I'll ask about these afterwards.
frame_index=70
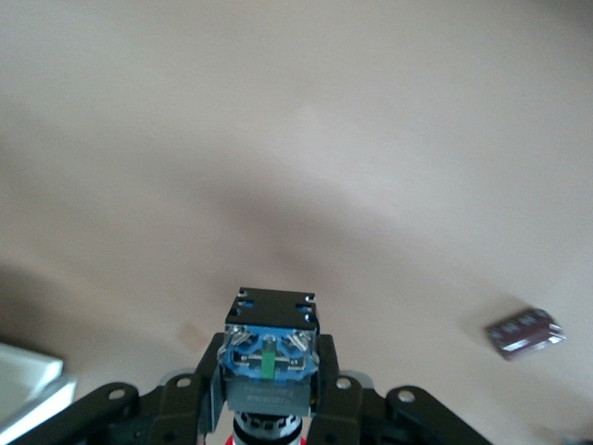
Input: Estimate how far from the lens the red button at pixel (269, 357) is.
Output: 13.5 centimeters.
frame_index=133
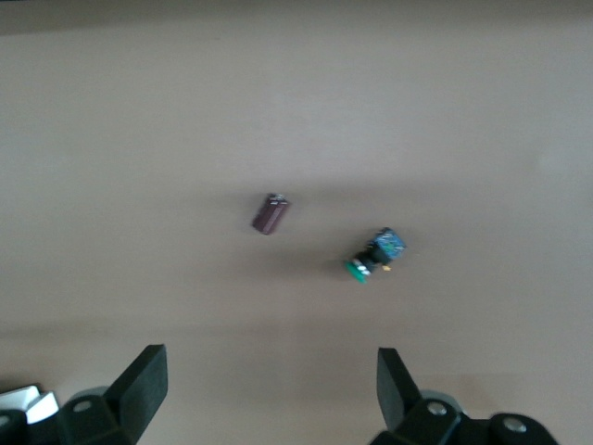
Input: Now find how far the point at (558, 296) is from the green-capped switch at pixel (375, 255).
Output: 27.0 centimeters.
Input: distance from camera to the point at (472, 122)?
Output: 46.2 centimeters.
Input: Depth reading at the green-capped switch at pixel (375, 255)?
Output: 47.6 centimeters.
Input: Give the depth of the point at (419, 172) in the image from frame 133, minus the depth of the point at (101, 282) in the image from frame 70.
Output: 11.7 centimeters.
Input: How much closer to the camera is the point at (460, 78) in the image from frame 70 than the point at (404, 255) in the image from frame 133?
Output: 18.1 centimeters.
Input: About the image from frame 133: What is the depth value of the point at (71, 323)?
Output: 53.5 centimeters.
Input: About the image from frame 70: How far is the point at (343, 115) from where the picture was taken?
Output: 32.5 centimeters.
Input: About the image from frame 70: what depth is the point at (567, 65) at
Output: 30.7 centimeters.
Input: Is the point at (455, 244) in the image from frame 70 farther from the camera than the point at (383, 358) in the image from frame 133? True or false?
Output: True.
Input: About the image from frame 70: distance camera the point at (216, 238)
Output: 34.6 centimeters.
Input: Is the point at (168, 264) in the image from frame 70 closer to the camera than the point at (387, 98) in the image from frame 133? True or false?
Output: True.
